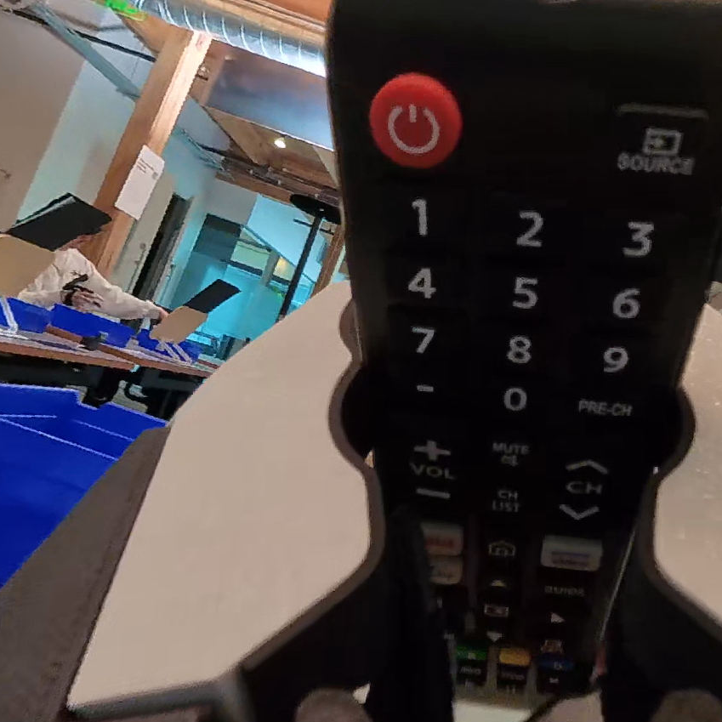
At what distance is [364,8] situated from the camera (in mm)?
72

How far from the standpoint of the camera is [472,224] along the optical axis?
0.264 ft

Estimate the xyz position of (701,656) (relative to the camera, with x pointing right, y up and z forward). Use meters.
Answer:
(0.034, -0.029, 0.063)

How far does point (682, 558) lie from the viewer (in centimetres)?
6.7

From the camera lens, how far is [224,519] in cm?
8.3

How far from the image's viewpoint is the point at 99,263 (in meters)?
4.791

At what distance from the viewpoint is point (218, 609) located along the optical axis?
73 mm

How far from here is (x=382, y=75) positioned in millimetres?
74

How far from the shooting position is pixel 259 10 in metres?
4.225

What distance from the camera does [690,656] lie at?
64 millimetres
